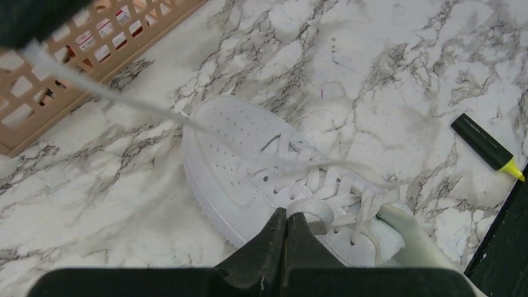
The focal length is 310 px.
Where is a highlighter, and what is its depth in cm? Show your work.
Pixel: (483, 143)
Edge pixels: (458, 117), (521, 181)
Span in the image = sqrt((521 - 458)**2 + (181 - 117)**2) = 90 px
Real span ~ 10.0 cm
Depth = focal length * real span / span in the image = 310 * 10.0 / 90 = 34.4 cm
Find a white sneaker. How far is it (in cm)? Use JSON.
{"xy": [243, 188], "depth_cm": 23.1}
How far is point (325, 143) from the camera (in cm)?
32.5
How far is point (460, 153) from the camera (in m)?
0.355
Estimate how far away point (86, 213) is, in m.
0.256
